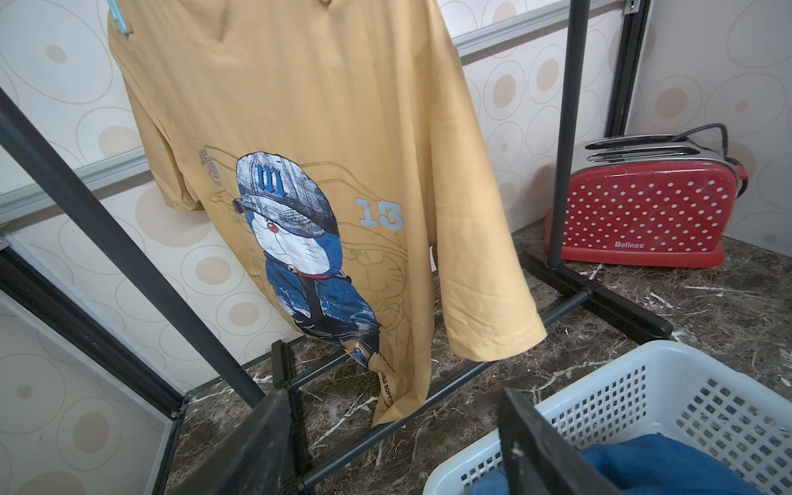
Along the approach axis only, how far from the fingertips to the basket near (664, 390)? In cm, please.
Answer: Approx. 16.0 centimetres.
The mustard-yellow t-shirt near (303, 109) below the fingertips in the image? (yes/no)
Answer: No.
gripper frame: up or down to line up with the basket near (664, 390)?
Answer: Down.
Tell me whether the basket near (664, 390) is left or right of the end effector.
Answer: Right.
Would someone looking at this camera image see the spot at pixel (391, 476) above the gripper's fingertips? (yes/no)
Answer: No.
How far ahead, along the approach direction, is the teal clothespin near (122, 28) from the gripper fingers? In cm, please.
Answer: Approx. 27.3 centimetres.
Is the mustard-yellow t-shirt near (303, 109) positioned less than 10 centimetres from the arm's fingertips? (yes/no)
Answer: No.
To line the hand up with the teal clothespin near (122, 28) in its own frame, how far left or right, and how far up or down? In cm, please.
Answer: Left by 26.7 centimetres, up by 14.6 centimetres.
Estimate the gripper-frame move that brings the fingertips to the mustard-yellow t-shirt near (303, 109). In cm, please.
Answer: Left by 7.0 centimetres, up by 8.0 centimetres, forward by 17.7 centimetres.
